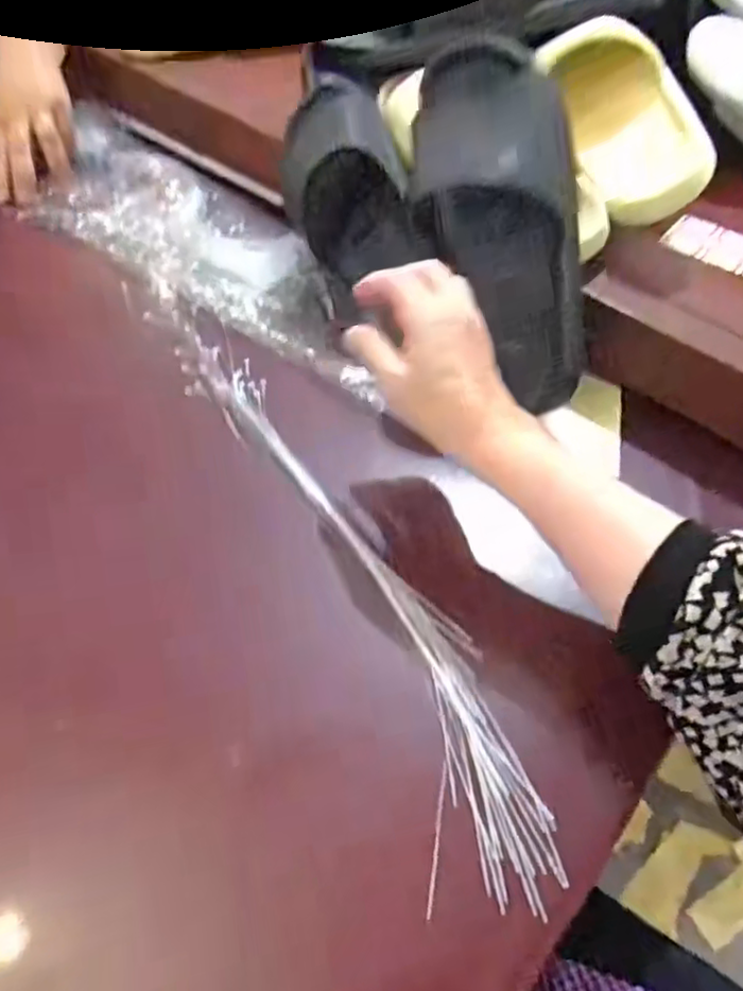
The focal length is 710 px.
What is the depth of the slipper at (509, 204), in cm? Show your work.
Edge pixels: (502, 36), (523, 406)
Actual span parallel to the image plane ≈ 26.7 cm
Apparent span = √((523 - 502)² + (406 - 36)²) = 371 px
Depth = focal length × actual span / apparent span = 710 × 26.7 / 371 = 51.1 cm
